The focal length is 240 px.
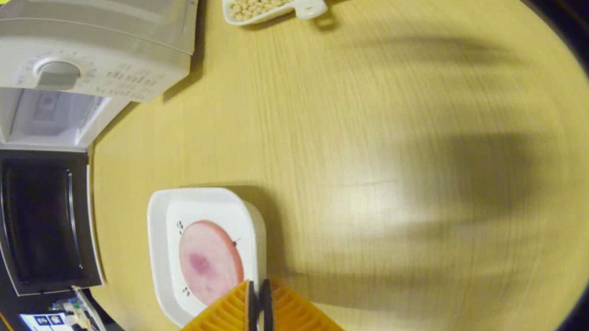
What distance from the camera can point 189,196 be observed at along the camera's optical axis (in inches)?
6.90

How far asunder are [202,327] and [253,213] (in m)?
0.08

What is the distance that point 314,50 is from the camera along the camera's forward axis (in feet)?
0.49

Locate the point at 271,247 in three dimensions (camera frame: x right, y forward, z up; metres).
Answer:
(-0.015, 0.154, -0.064)

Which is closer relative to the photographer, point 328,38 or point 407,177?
point 407,177

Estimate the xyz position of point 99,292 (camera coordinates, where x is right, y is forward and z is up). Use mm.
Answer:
(-527, 399, -396)

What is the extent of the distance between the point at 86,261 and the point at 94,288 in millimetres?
274

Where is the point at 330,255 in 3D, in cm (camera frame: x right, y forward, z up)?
(2.4, 13.4, -6.1)

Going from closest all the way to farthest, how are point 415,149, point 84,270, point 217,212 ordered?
point 415,149 → point 217,212 → point 84,270

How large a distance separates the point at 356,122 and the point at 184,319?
244 mm

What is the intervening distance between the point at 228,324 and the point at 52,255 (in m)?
0.50

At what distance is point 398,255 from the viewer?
115 millimetres

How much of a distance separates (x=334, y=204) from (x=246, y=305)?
0.266 ft

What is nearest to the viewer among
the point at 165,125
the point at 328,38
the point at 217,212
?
the point at 328,38

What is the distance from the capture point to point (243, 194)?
0.17m

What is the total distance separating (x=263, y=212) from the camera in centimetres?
15.9

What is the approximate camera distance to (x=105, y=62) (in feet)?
0.40

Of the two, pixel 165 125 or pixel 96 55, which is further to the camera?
pixel 165 125

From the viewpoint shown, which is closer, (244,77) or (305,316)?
(305,316)

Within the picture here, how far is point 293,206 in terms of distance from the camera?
0.15 metres

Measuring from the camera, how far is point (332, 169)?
139 mm

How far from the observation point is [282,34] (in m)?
0.16

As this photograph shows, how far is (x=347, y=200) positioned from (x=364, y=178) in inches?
0.67
